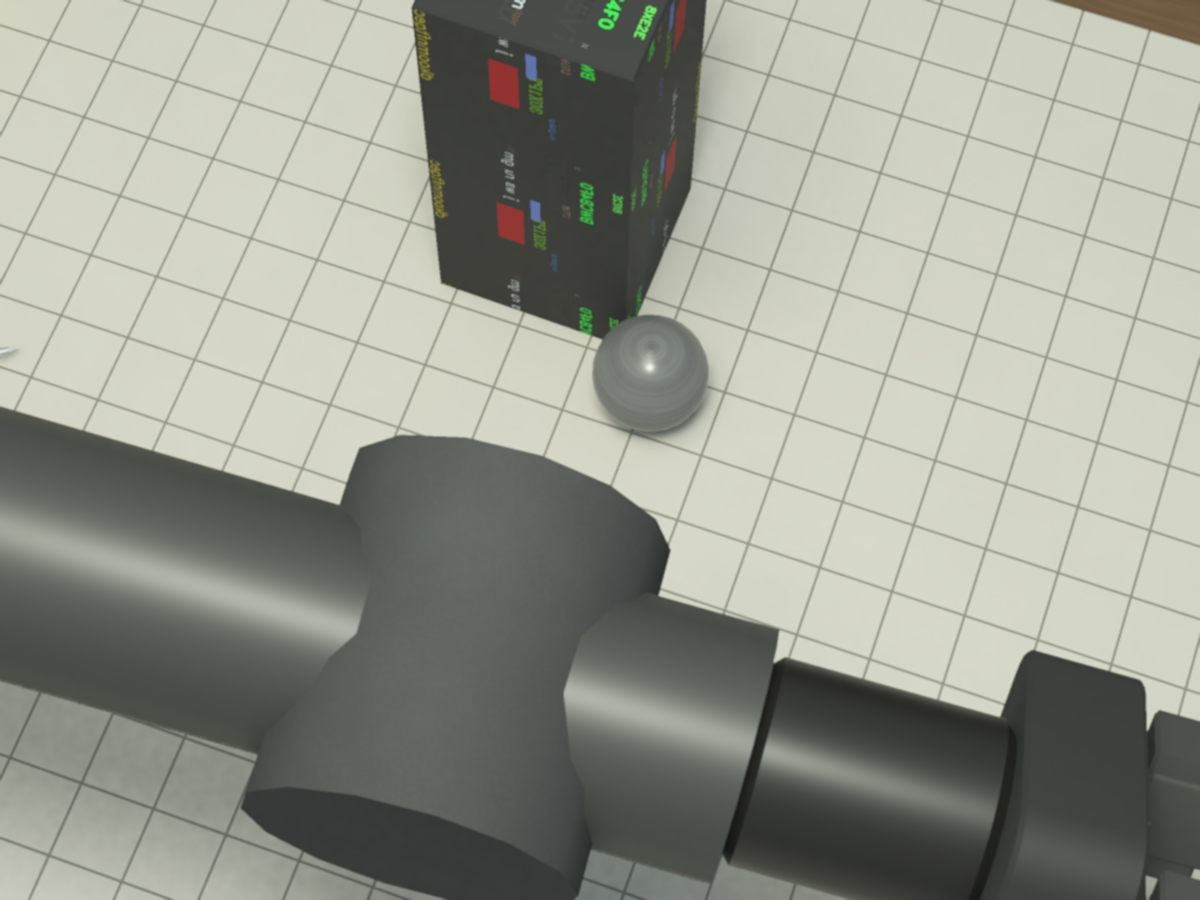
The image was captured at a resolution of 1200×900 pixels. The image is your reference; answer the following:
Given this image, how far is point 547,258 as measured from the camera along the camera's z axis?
84.9 centimetres

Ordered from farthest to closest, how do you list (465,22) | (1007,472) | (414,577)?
(1007,472) > (465,22) > (414,577)

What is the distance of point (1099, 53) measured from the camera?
3.079 ft

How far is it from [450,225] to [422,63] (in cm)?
9.9

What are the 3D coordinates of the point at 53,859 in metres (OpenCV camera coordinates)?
(-0.175, 0.131, 0.816)

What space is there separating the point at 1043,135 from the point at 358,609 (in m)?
0.437

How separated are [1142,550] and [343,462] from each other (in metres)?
0.273

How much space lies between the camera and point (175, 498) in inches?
22.93

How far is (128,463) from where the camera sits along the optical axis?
587 mm

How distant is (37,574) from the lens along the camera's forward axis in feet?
1.873

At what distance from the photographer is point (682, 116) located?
83.6 cm

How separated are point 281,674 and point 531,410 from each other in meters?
0.316

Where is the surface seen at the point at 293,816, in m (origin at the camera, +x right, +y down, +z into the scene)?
(-0.071, 0.084, 0.586)

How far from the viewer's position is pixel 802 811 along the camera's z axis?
1.891 feet

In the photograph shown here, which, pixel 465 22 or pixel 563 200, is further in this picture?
pixel 563 200

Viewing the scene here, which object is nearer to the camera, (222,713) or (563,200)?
(222,713)

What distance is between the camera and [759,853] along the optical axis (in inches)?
23.00
